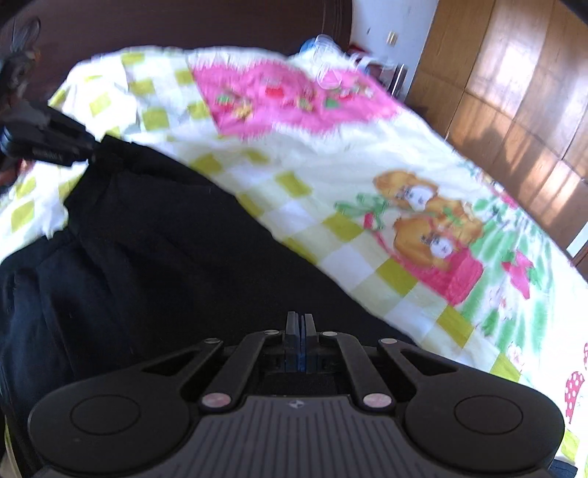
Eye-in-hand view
If I'm looking through this camera, how far away is the spot at column 394, row 400 in centimeters? No need to be exact. Answer in a sentence.
Answer:
The distance between the lens and the spot at column 394, row 400 is 5 cm.
If I'm looking through this camera, how far away is the spot at column 122, row 79 in centimeters? No need to be exact. Answer in a sentence.
Answer:
The distance between the lens and the spot at column 122, row 79 is 43 cm.
If I'm looking through this camera, how far away is the spot at column 420, row 64 in centimeters? No need to be exact. Answer in a sentence.
Answer:
The distance between the lens and the spot at column 420, row 64 is 153 cm.
If I'm looking through this camera, how far away is the spot at column 358, row 363 in centimeters? No need to be exact. Answer in a sentence.
Answer:
The distance between the lens and the spot at column 358, row 363 is 7 cm.
If I'm looking through this camera, how far away is the spot at column 101, row 289 in centimeters? No need to be exact. Answer in a sentence.
Answer:
The distance between the lens and the spot at column 101, row 289 is 25 cm.
If I'm looking through this camera, how far away is the spot at column 422, row 194 in centimeters? No need to be exact. Answer in a sentence.
Answer:
The distance between the lens and the spot at column 422, row 194 is 52 cm.
Estimate the distance from the camera to the spot at column 239, row 75. Report lengths in centimeters. No need to be exact. Answer in a sentence.
Answer:
Measured from the camera, the spot at column 239, row 75 is 60 cm away.
